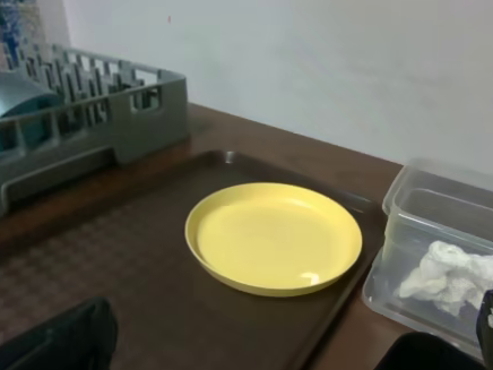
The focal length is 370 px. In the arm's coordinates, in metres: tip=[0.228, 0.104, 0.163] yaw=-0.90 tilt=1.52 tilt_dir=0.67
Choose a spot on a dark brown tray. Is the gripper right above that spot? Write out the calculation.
Dark brown tray: at (216, 341)
Where the gripper would land: below the image
Gap right in the image ~ -0.047 m
Gap up in the image ~ 0.131 m
Image right, in the arm's axes = (cos(yaw), sin(yaw)) = (cos(-0.90), sin(-0.90)) = (0.622, -0.783)
Image up, in the arm's axes = (-sin(yaw), cos(yaw)) = (0.783, 0.622)
Move = gap right * image right + gap up * image up = -0.047 * (0.622, -0.783) + 0.131 * (0.783, 0.622) = (0.073, 0.118) m
Target = tip + move = (0.228, 0.104) + (0.073, 0.118) = (0.301, 0.222) m
Length of the move = sqrt(0.073**2 + 0.118**2) = 0.139 m
Lined up (within 0.02 m)? 0.139 >= 0.02, so no
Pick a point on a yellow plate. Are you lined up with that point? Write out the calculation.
Yellow plate: at (274, 238)
Where the gripper would land: below the image
Gap right in the image ~ -0.009 m
Gap up in the image ~ 0.262 m
Image right, in the arm's axes = (cos(yaw), sin(yaw)) = (cos(-0.90), sin(-0.90)) = (0.622, -0.783)
Image up, in the arm's axes = (-sin(yaw), cos(yaw)) = (0.783, 0.622)
Move = gap right * image right + gap up * image up = -0.009 * (0.622, -0.783) + 0.262 * (0.783, 0.622) = (0.200, 0.170) m
Target = tip + move = (0.228, 0.104) + (0.200, 0.170) = (0.428, 0.274) m
Length of the move = sqrt(0.200**2 + 0.170**2) = 0.262 m
Lined up (within 0.02 m)? 0.262 >= 0.02, so no
